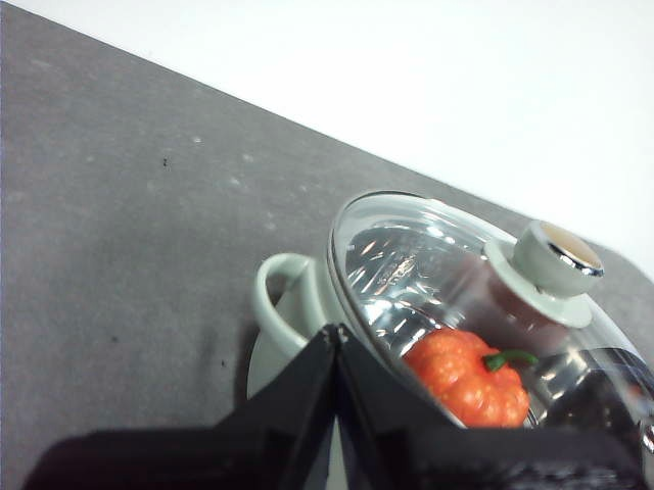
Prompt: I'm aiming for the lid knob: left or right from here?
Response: right

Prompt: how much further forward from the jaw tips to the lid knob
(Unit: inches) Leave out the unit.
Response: 4.4

